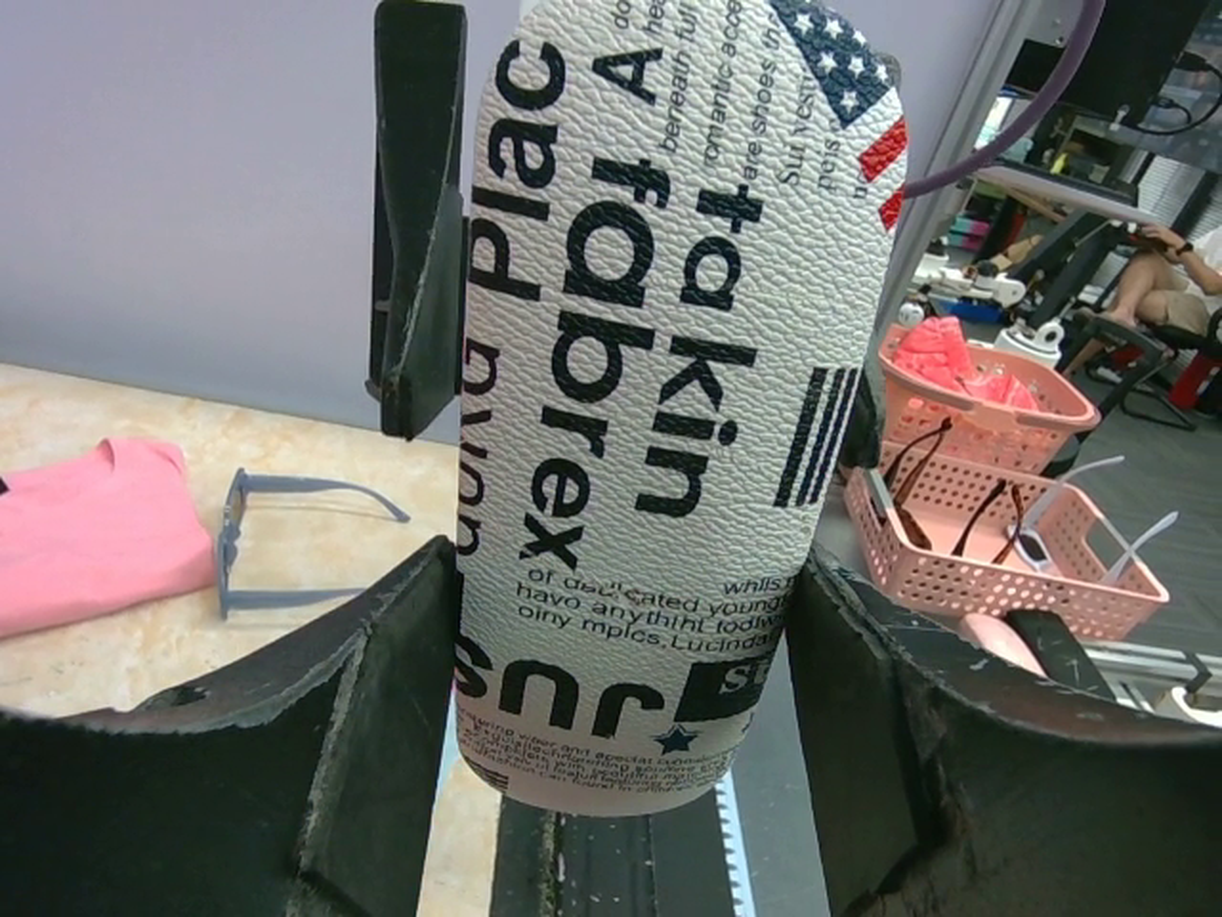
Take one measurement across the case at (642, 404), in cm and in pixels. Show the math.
Actual size ≈ 5.7 cm
Edge pixels: (463, 396), (848, 415)
Size in pixels = √((848 - 463)² + (415 - 396)²) = 385 px
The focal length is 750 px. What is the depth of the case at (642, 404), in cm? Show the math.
Depth = focal length × actual size / size in pixels = 750 × 5.7 / 385 = 11.1 cm
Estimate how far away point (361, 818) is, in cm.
8.9
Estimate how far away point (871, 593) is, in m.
0.112
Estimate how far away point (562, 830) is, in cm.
49.5
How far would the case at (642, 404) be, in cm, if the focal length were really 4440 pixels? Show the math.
Depth = focal length × actual size / size in pixels = 4440 × 5.7 / 385 = 65.7 cm
